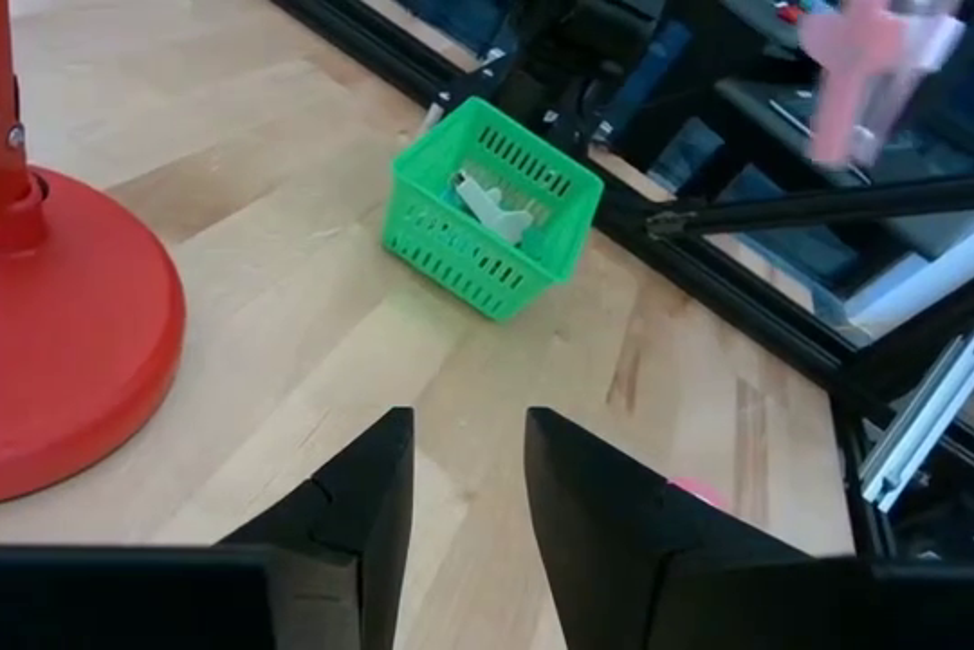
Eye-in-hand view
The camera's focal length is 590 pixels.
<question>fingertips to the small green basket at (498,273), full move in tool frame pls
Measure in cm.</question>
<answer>3.8 cm to the right, 2.7 cm down, 22.7 cm forward.</answer>
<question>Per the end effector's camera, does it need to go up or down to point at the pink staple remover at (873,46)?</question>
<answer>Up.</answer>
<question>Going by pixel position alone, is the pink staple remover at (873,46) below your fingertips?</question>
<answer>No.</answer>
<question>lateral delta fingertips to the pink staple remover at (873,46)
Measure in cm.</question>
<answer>14.8 cm to the right.</answer>
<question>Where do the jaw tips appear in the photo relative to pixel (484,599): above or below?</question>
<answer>Above.</answer>
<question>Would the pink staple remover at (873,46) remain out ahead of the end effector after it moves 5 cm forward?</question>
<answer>Yes.</answer>
